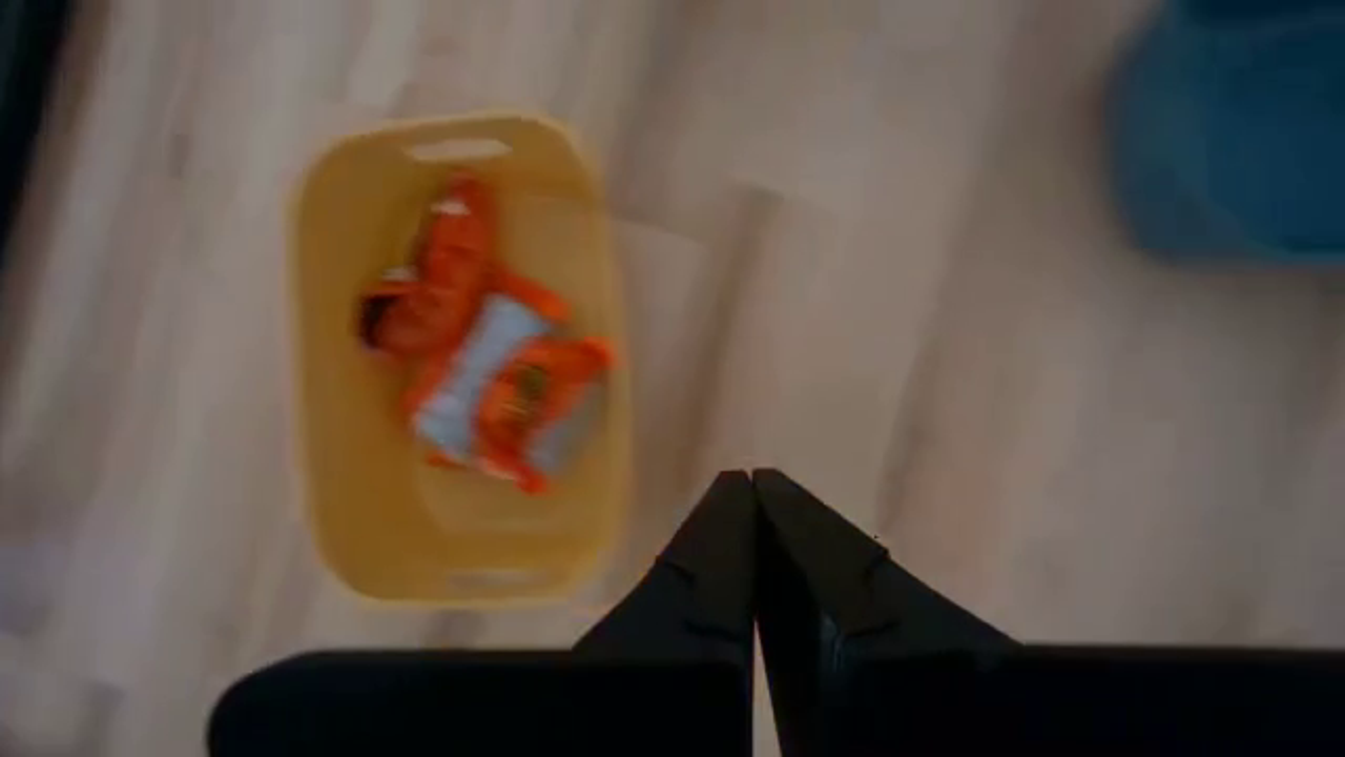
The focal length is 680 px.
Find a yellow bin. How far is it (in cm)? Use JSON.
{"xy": [431, 535], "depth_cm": 25.4}
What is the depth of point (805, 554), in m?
0.075
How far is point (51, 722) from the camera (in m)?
0.298
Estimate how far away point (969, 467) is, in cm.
25.3
